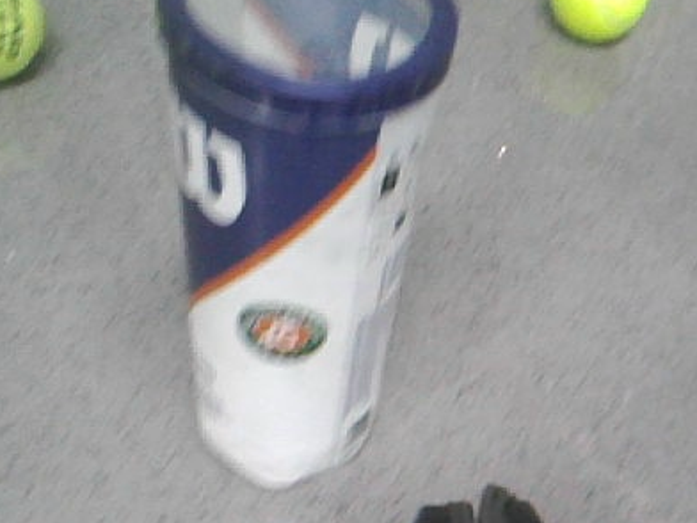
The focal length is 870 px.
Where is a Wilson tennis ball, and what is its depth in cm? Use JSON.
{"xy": [598, 6], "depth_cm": 56.7}
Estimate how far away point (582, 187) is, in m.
0.51
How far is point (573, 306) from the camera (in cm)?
45.6
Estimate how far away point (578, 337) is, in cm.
44.5
